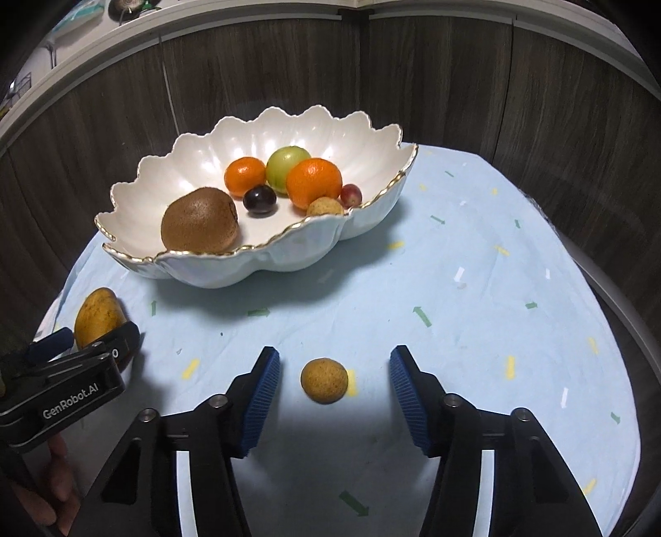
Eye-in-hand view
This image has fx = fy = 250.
Estimate depth: the spot at (329, 323).
(A) 0.287 metres (B) 0.078 metres (C) 0.149 metres
(C)
Out of the spot at (272, 257) and the spot at (233, 293), which is closer in?
(A) the spot at (233, 293) (B) the spot at (272, 257)
(B)
Please identify which of the spot at (492, 293) and the spot at (441, 224) is nearest the camera.
(A) the spot at (441, 224) (B) the spot at (492, 293)
(B)
